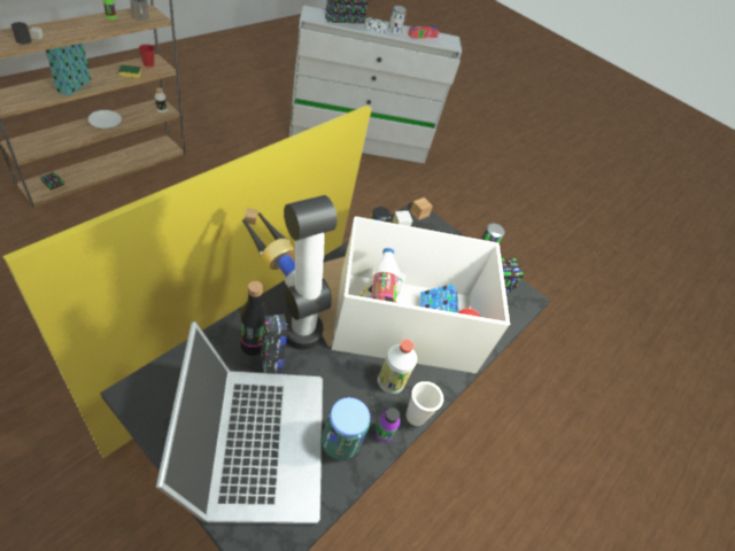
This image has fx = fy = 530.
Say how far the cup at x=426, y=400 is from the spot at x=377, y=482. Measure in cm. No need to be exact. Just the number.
94
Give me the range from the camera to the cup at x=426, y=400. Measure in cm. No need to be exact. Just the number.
124
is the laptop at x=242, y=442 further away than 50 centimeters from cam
yes
